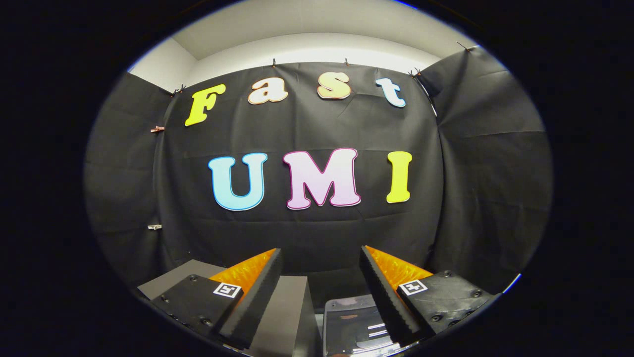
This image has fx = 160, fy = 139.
**Question:** distance between the black cloth wall near (307, 233) and point (341, 195) (inches)? Reply in plain English.
**Answer:** Measured point to point, the black cloth wall near (307, 233) and point (341, 195) are 11.1 in apart.

**Question:** distance between point (326, 88) and point (296, 163) (inches)? Reply in plain English.
**Answer:** Measured point to point, point (326, 88) and point (296, 163) are 22.9 in apart.

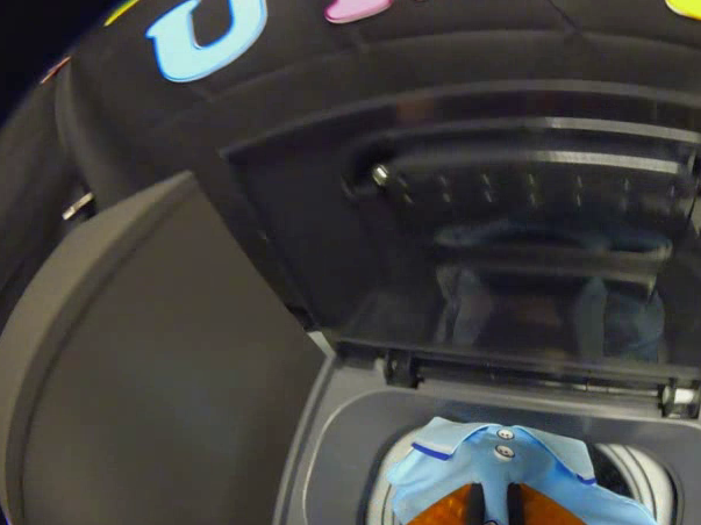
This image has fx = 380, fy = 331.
**Question:** distance between the drum near (646, 480) and point (526, 412) (inches)? Reply in plain English.
**Answer:** Measured point to point, the drum near (646, 480) and point (526, 412) are 5.3 in apart.

**Question:** distance between the washing machine near (292, 510) and point (693, 410) (inches)? Reply in plain English.
**Answer:** Measured point to point, the washing machine near (292, 510) and point (693, 410) are 14.1 in apart.

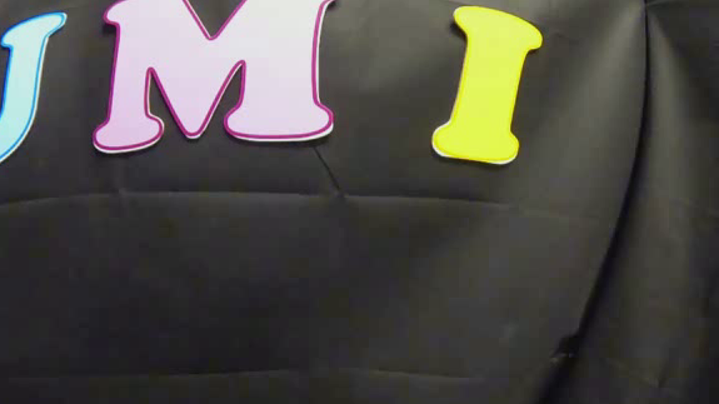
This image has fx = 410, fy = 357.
**Question:** distance between point (49, 209) and point (308, 39) (inches)? Reply in plain English.
**Answer:** Measured point to point, point (49, 209) and point (308, 39) are 20.2 in apart.

**Question:** distance between point (664, 403) and point (328, 288) (inches)? Reply in plain English.
**Answer:** Measured point to point, point (664, 403) and point (328, 288) are 26.6 in apart.

